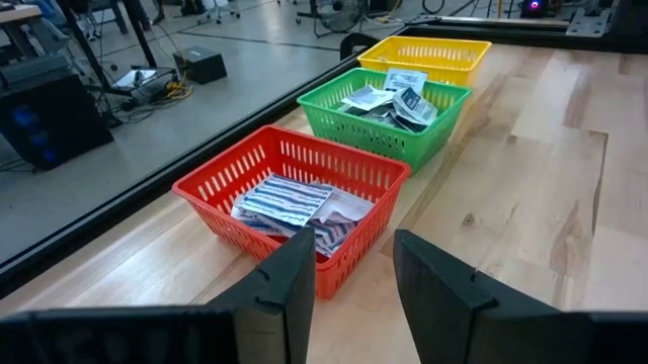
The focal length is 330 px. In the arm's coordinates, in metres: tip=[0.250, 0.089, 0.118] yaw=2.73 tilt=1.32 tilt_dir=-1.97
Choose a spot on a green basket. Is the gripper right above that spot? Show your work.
Green basket: pixel (410, 147)
Where the gripper would land: below the image
Error right in the image: about 0.063 m
Error up in the image: about 0.191 m
Image right, in the arm's axes = (cos(yaw), sin(yaw)) = (cos(2.73), sin(2.73)) = (-0.916, 0.400)
Image up, in the arm's axes = (-sin(yaw), cos(yaw)) = (-0.400, -0.916)
Move = error right * image right + error up * image up = 0.063 * (-0.916, 0.400) + 0.191 * (-0.400, -0.916) = (-0.134, -0.150) m
Target = tip + move = (0.250, 0.089) + (-0.134, -0.150) = (0.116, -0.061) m
Distance to move = sqrt((-0.134)^2 + (-0.150)^2) = 0.201 m
Lined up (within 0.02 m)? 0.201 >= 0.02, so no
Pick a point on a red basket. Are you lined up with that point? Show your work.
Red basket: pixel (302, 157)
Where the gripper would land: below the image
Error right in the image: about -0.038 m
Error up in the image: about 0.187 m
Image right, in the arm's axes = (cos(yaw), sin(yaw)) = (cos(2.73), sin(2.73)) = (-0.916, 0.400)
Image up, in the arm's axes = (-sin(yaw), cos(yaw)) = (-0.400, -0.916)
Move = error right * image right + error up * image up = -0.038 * (-0.916, 0.400) + 0.187 * (-0.400, -0.916) = (-0.040, -0.186) m
Target = tip + move = (0.250, 0.089) + (-0.040, -0.186) = (0.210, -0.097) m
Distance to move = sqrt((-0.040)^2 + (-0.186)^2) = 0.190 m
Lined up (within 0.02 m)? 0.190 >= 0.02, so no
